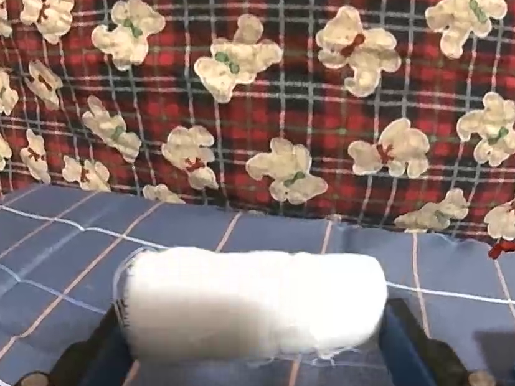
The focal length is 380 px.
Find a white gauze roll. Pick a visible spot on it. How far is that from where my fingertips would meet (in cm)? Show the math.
Where the fingertips would meet: at (257, 304), depth ~ 13.1 cm
White gauze roll: at (191, 303), depth ~ 10.1 cm
Ahead = object depth - fingertip depth = 10.1 - 13.1 = -3.0 cm
Right of the fingertips ~ -1.8 cm
Down from the fingertips ~ -0.8 cm
Straight-line distance = sqrt(ahead**2 + right**2 + down**2) = sqrt((-3.0)**2 + (-1.8)**2 + (-0.8)**2) = 3.6 cm
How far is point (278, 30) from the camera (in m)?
0.30
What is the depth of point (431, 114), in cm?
30.7
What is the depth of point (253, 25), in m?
0.30
